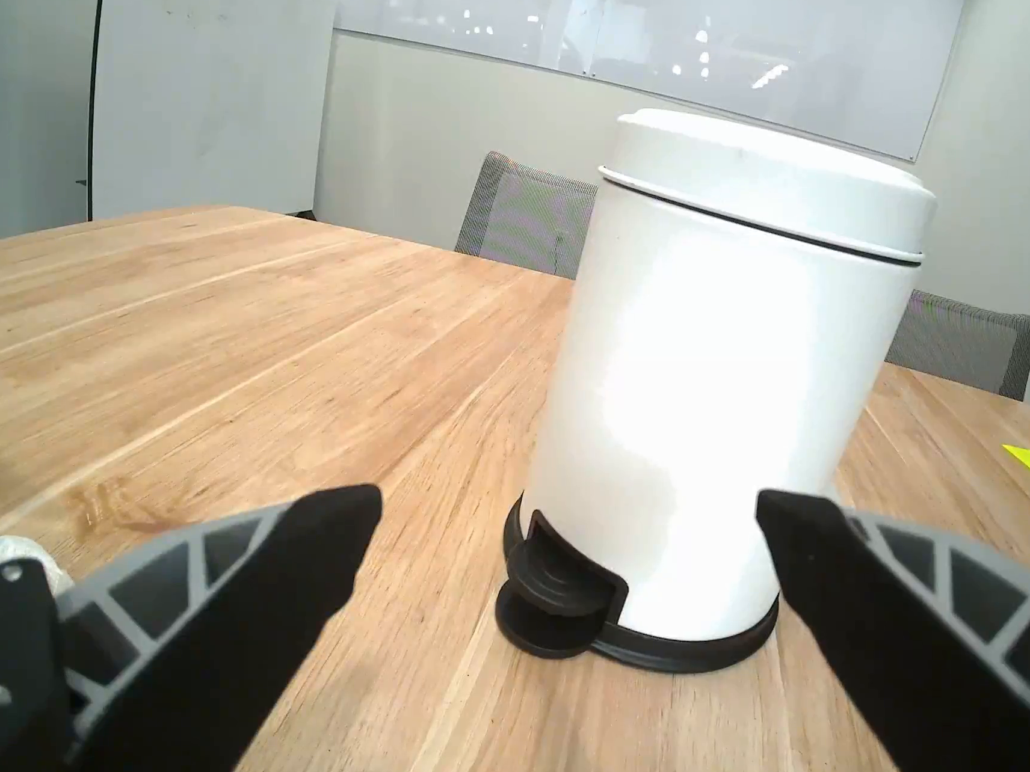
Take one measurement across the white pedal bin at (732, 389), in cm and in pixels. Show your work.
Real size ≈ 15.0 cm
Edges: (554, 365), (846, 444)
Size in pixels = √((846 − 554)² + (444 − 365)²) = 302 px
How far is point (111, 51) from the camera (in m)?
1.586
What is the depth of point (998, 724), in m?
0.052
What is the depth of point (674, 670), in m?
0.295
